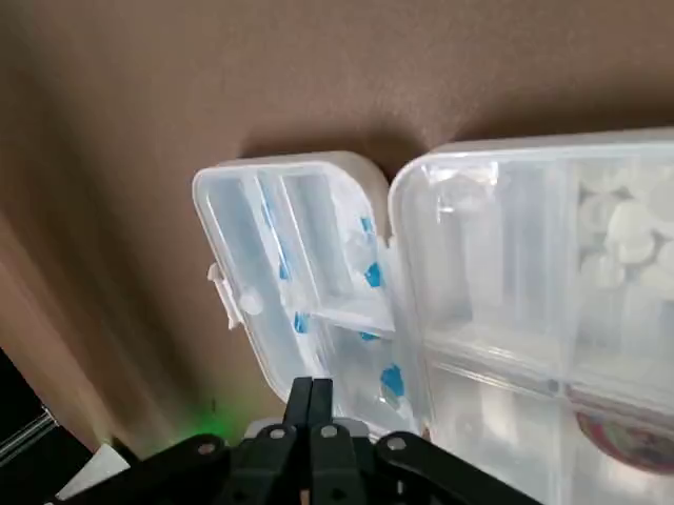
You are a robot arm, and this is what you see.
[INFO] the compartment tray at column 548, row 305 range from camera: 92 mm
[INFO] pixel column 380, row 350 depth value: 150 mm
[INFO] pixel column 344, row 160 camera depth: 113 mm
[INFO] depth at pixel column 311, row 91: 115 mm
